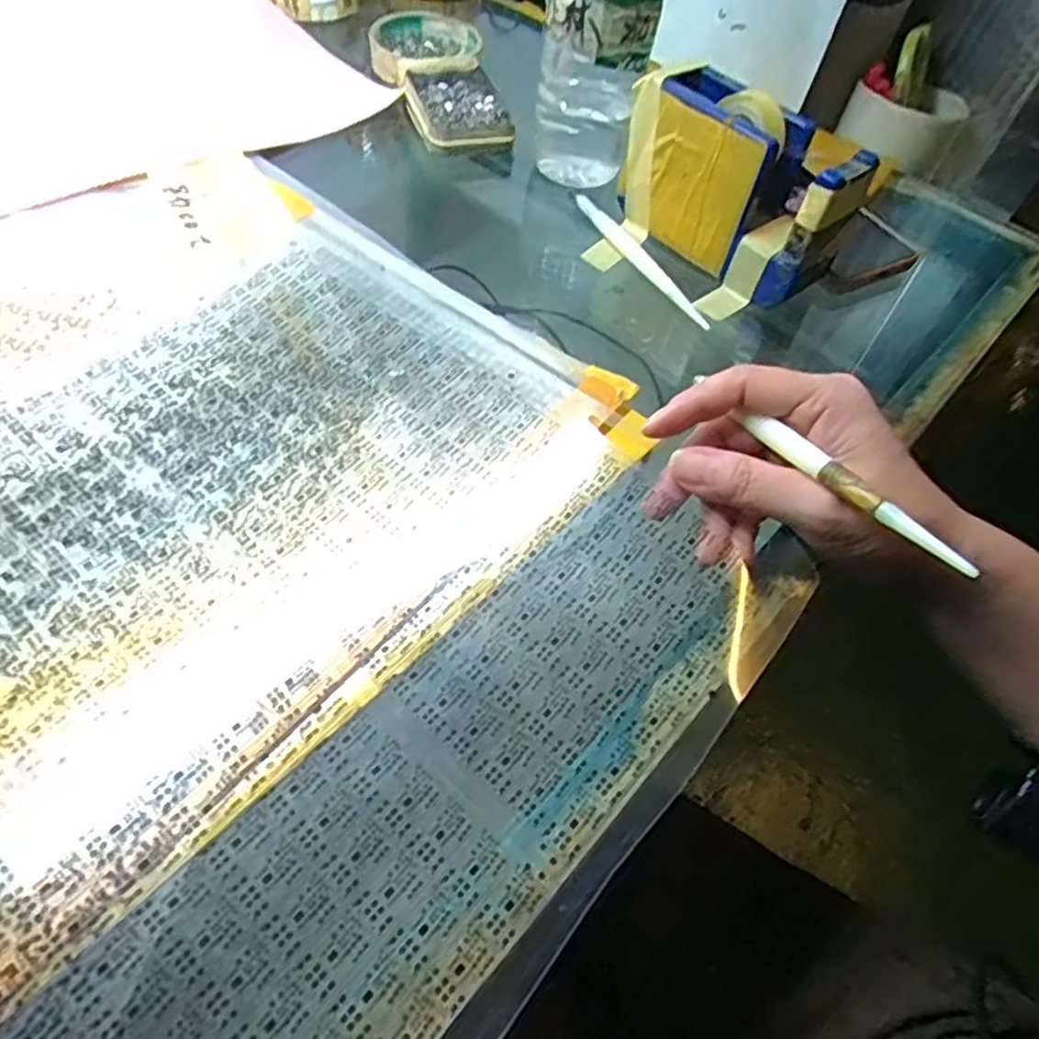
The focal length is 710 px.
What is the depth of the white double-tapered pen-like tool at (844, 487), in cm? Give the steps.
Edge pixels: (738, 415), (980, 576)
True span parallel to the image plane ≈ 11.1 cm
Apparent span = √((980 − 738)² + (576 − 415)²) = 291 px
Distance = focal length × true span / apparent span = 710 × 11.1 / 291 = 27.1 cm
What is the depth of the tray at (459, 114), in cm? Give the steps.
Edge pixels: (407, 113), (509, 113)
True span parallel to the image plane ≈ 7.2 cm
Apparent span = 509 − 407 = 102 px
Distance = focal length × true span / apparent span = 710 × 7.2 / 102 = 50.1 cm
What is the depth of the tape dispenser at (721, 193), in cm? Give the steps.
Edge pixels: (714, 70), (714, 319)
True span parallel to the image plane ≈ 14.3 cm
Apparent span = 319 − 70 = 249 px
Distance = focal length × true span / apparent span = 710 × 14.3 / 249 = 40.8 cm
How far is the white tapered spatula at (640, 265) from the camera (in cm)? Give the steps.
Edge pixels: (575, 195), (709, 329)
True span parallel to the image plane ≈ 11.3 cm
Apparent span = √((709 − 575)² + (329 − 195)²) = 190 px
Distance = focal length × true span / apparent span = 710 × 11.3 / 190 = 42.2 cm
